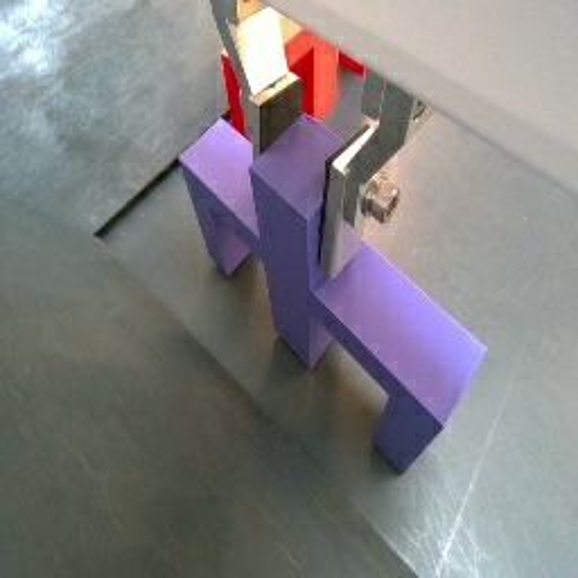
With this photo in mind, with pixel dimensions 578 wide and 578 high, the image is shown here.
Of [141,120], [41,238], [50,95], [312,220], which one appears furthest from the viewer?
[141,120]

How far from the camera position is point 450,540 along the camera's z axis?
167 mm

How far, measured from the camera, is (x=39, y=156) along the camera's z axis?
0.781 ft

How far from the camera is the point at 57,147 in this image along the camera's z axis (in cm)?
24.3

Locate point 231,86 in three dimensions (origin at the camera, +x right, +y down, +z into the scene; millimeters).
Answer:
(-36, -109, 249)

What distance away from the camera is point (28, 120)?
23.5 cm

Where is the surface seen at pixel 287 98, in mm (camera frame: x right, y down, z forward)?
(2, -59, 143)

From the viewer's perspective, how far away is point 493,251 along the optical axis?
237mm

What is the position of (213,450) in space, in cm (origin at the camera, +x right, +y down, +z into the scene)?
(-2.9, 5.0, 14.8)

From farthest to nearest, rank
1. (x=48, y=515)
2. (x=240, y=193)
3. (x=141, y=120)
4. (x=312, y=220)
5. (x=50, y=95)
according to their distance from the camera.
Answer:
(x=141, y=120)
(x=50, y=95)
(x=240, y=193)
(x=312, y=220)
(x=48, y=515)

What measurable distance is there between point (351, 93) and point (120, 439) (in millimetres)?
287

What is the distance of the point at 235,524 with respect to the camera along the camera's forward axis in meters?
0.125

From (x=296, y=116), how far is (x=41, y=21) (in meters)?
0.210

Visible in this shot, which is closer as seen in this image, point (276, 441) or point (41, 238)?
point (276, 441)

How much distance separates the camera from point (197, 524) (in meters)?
0.117

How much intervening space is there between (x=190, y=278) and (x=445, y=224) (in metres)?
0.181

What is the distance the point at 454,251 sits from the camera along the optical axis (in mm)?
239

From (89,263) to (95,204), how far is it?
2.12 inches

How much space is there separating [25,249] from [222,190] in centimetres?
11.1

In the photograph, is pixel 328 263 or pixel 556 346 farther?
pixel 556 346

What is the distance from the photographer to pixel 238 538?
121 millimetres

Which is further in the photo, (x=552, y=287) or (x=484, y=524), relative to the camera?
(x=552, y=287)

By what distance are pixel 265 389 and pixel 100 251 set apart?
133 millimetres
